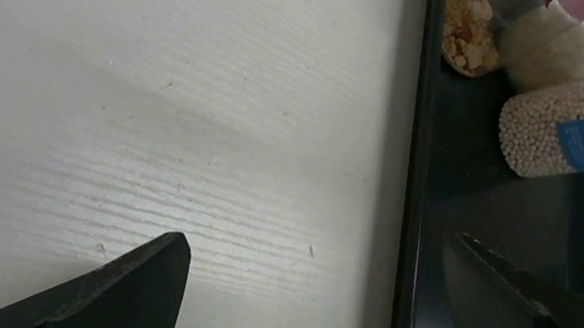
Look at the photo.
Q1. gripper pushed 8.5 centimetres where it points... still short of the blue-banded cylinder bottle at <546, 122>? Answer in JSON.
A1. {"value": true}

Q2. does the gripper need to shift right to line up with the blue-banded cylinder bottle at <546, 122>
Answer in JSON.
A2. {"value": true}

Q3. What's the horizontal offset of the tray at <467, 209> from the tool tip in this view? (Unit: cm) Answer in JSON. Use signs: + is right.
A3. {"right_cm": 8.9}

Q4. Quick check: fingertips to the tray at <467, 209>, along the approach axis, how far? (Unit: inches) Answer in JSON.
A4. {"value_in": 4.0}

